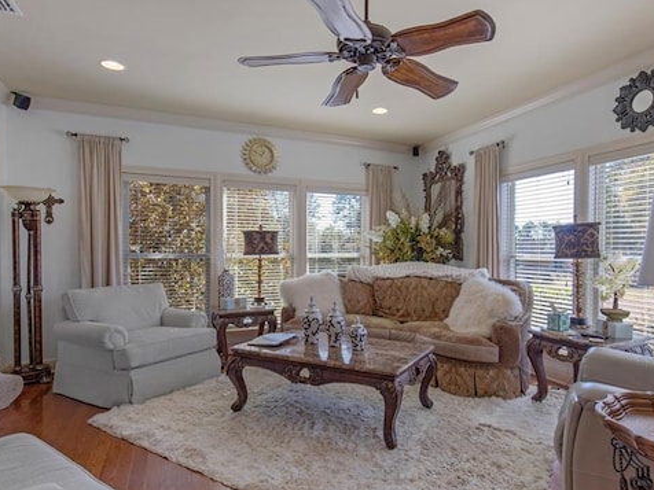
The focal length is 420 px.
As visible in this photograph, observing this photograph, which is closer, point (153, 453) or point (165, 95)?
point (153, 453)

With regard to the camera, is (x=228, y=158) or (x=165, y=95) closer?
(x=165, y=95)

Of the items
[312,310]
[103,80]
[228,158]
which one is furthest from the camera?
[228,158]

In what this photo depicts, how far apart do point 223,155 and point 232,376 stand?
2.86 meters

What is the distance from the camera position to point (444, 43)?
2080mm

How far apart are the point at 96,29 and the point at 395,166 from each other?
12.7 ft

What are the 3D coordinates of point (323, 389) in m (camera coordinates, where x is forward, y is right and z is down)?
(3.55, -0.02, 1.24)

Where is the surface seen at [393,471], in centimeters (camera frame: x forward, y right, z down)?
(221, 37, 123)

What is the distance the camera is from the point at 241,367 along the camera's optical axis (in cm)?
306

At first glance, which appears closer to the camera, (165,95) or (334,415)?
(334,415)

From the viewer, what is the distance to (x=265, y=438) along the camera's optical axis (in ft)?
8.71

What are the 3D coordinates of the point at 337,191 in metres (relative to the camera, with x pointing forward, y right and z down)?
(5.64, 0.16, -0.71)

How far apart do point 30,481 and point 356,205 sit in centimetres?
476

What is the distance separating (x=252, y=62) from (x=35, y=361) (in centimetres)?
342

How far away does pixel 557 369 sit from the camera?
3762 mm

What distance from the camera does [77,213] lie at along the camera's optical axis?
4508 mm

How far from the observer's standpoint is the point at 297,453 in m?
2.44

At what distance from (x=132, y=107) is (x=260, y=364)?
3.20 metres

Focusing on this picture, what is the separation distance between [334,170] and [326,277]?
1.64m

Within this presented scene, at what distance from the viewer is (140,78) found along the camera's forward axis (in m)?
3.78

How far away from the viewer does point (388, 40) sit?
6.99 feet

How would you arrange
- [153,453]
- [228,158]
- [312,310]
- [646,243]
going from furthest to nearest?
1. [228,158]
2. [312,310]
3. [153,453]
4. [646,243]

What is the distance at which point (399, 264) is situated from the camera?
4.83 meters
